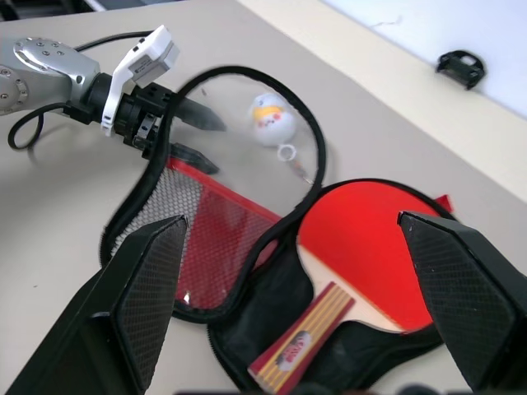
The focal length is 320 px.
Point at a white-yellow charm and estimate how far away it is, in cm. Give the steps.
Position in the image: (272, 119)
Edges: (252, 121), (295, 117)
Span in the image = √((295 − 252)² + (121 − 117)²) = 43 px
Physical span ≈ 6.1 cm
Depth = focal length × physical span ÷ span in the image = 320 × 6.1 ÷ 43 = 45.4 cm
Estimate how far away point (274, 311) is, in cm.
26.3
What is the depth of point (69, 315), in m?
0.060
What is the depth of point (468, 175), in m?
0.435
